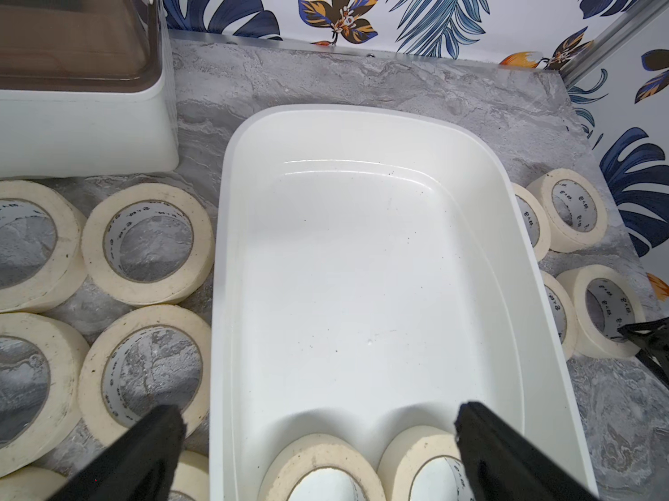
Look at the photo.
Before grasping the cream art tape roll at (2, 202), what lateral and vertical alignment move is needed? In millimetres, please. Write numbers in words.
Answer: two hundred ninety-four millimetres to the left, zero millimetres up
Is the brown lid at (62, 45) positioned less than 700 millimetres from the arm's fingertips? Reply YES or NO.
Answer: YES
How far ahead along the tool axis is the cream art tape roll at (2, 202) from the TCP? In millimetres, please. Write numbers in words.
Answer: two hundred five millimetres
